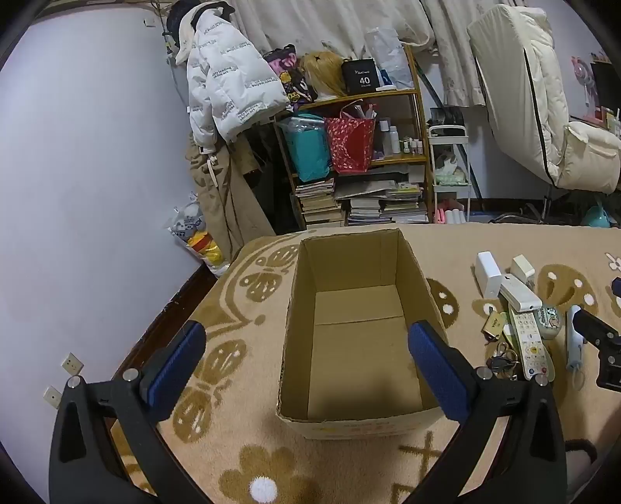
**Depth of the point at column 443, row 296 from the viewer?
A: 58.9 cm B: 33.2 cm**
B: 33.2 cm

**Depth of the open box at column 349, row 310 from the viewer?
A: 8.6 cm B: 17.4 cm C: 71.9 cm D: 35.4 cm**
D: 35.4 cm

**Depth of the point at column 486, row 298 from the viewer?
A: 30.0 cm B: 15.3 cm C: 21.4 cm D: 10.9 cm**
A: 30.0 cm

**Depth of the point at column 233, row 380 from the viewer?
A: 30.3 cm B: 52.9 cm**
A: 30.3 cm

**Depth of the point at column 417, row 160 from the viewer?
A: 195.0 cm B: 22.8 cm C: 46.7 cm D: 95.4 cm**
D: 95.4 cm

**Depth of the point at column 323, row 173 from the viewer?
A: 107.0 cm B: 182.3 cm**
A: 107.0 cm

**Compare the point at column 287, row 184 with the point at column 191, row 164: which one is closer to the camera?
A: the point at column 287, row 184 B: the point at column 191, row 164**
B: the point at column 191, row 164

